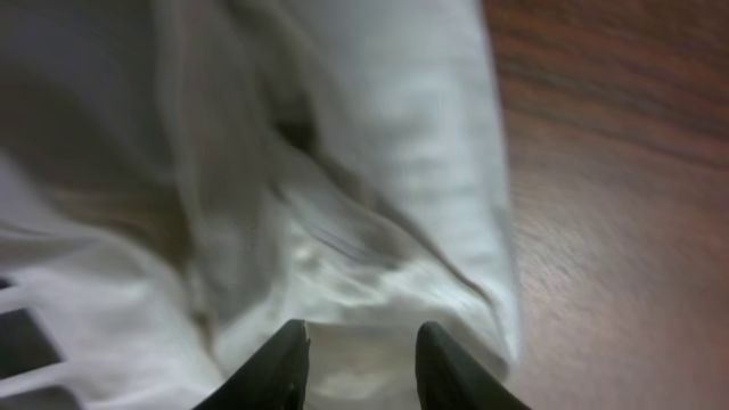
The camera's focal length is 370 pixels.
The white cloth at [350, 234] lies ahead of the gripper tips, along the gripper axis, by 0.055 m.
